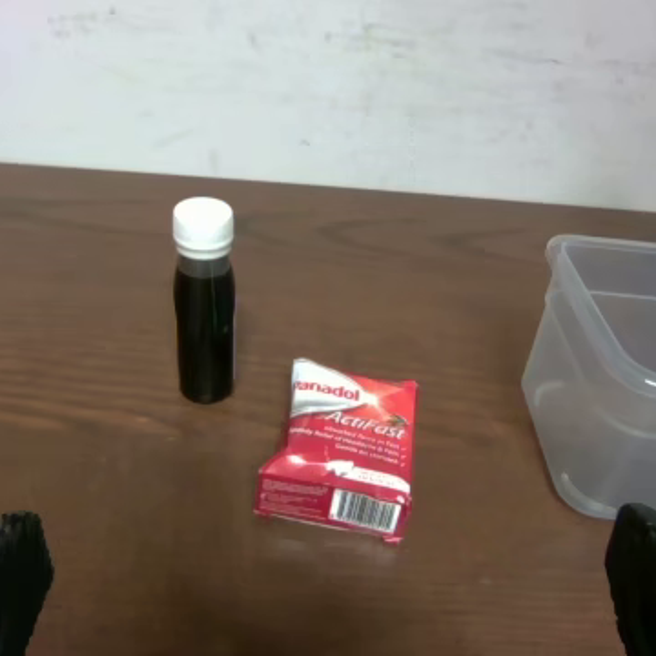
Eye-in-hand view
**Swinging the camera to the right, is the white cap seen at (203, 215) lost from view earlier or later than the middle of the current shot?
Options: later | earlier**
earlier

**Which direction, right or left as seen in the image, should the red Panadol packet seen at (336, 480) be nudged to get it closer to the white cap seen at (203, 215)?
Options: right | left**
left

